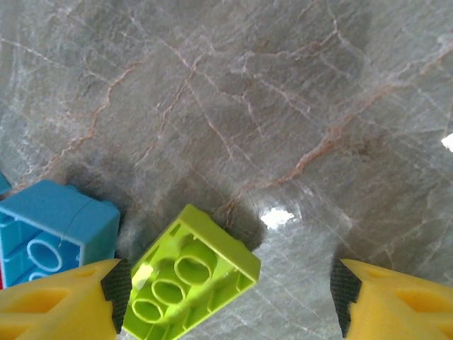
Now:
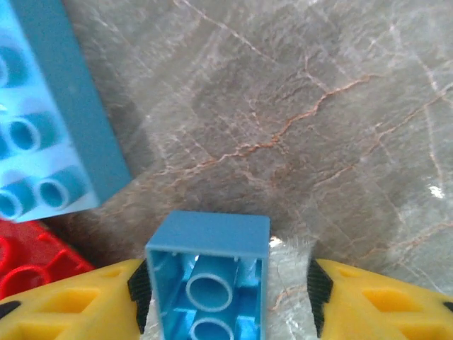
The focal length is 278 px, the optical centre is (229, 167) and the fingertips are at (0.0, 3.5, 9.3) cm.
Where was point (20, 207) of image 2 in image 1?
out of view
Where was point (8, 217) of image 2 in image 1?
out of view
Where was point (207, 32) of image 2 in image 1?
[10, 52]
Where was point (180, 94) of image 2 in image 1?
[13, 106]
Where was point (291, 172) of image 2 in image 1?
[114, 157]
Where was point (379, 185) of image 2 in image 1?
[182, 157]
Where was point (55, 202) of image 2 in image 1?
out of view
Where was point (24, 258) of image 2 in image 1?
out of view
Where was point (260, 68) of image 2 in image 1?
[56, 74]
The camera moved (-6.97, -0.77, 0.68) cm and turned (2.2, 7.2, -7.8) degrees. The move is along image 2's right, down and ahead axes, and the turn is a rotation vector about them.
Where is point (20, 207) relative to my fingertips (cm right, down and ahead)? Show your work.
In image 1: out of view, so can't triangulate
Depth ≈ 7.5 cm
Right of the camera = (x − centre x) × depth ÷ focal length = (20 − 229) × 7.5 ÷ 278 = -5.6 cm
Down from the camera = (y − centre y) × depth ÷ focal length = (207 − 167) × 7.5 ÷ 278 = 1.1 cm
From the fingertips = (right, down, depth) − fingertips = (-5.6, 1.1, 7.5) − (0.0, 3.5, 9.3) = (-5.6, -2.4, -1.8) cm
Between the fingers? no
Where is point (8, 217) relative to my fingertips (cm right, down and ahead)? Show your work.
In image 1: out of view, so can't triangulate
Depth ≈ 7.6 cm
Right of the camera = (x − centre x) × depth ÷ focal length = (8 − 229) × 7.6 ÷ 278 = -6.0 cm
Down from the camera = (y − centre y) × depth ÷ focal length = (217 − 167) × 7.6 ÷ 278 = 1.4 cm
From the fingertips = (right, down, depth) − fingertips = (-6.0, 1.4, 7.6) − (0.0, 3.5, 9.3) = (-6.0, -2.1, -1.7) cm
Between the fingers? no
